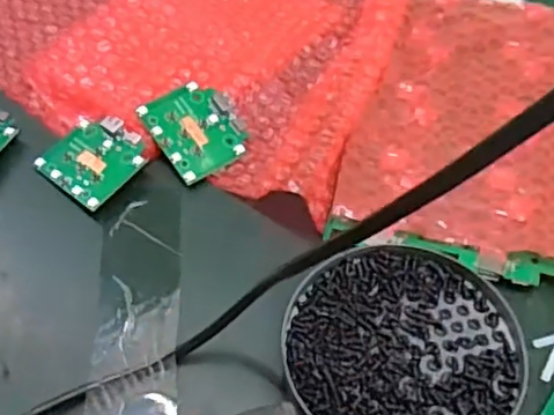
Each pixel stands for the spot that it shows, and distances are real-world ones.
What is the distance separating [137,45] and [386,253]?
209mm

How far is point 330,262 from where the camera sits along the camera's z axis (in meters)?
0.362

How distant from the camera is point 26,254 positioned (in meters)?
0.380

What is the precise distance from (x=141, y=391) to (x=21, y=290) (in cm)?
9.3

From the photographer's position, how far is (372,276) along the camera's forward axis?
36.0 cm

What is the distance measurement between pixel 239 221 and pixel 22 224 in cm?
12.5

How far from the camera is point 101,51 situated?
435 millimetres

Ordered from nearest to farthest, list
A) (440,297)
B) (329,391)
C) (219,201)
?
(329,391) < (440,297) < (219,201)

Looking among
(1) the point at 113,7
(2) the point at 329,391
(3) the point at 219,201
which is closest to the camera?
(2) the point at 329,391

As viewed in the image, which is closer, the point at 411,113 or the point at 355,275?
the point at 355,275

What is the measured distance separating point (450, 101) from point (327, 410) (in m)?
0.211

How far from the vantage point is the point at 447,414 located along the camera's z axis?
0.319 m

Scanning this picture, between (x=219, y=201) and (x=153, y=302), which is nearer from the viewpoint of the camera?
(x=153, y=302)

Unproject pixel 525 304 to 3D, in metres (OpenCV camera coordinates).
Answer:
(0.129, 0.051, 0.370)

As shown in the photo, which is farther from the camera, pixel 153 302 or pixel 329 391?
pixel 153 302

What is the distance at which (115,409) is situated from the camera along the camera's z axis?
32.9 cm

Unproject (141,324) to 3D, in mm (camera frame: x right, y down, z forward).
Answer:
(-71, 61, 356)

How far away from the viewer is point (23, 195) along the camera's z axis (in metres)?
0.404

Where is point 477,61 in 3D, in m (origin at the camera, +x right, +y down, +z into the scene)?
(0.124, -0.090, 0.448)

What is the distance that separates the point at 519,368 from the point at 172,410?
167mm

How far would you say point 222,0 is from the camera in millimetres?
472

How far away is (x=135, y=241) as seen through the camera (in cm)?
38.7

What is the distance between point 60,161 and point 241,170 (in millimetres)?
108
